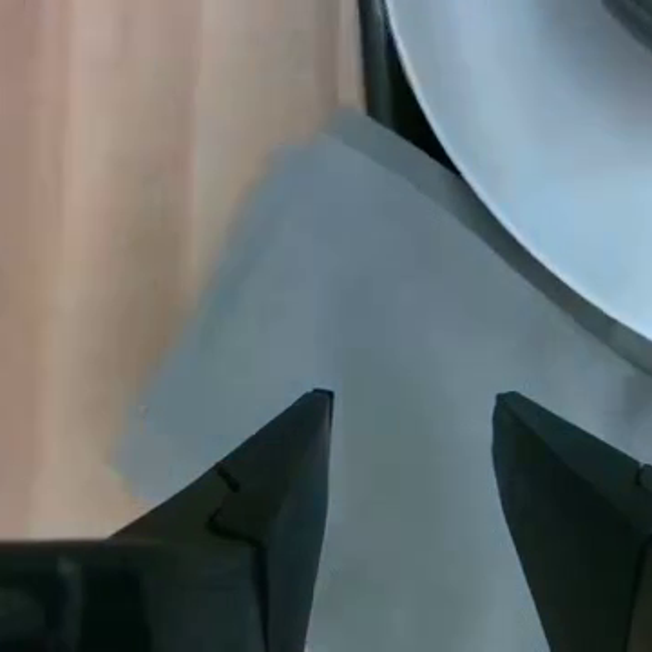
fingertip distance (the grey folded napkin located at (390, 288)) (m):
0.072
